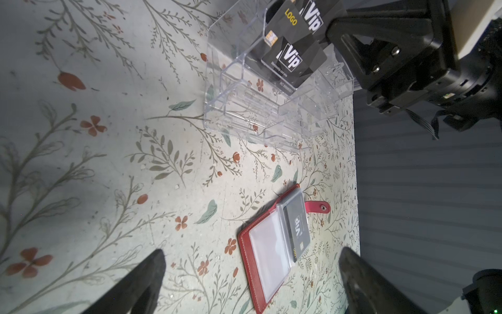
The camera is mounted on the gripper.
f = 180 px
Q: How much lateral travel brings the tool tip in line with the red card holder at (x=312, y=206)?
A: 11.2cm to the right
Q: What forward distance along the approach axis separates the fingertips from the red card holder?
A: 18.5cm
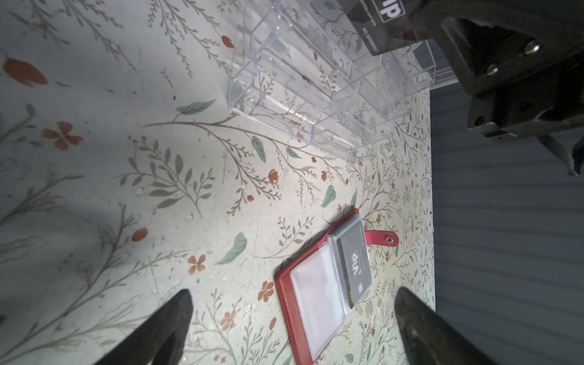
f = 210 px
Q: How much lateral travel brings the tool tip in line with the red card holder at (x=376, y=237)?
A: 12.1cm to the right
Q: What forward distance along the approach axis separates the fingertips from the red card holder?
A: 16.7cm
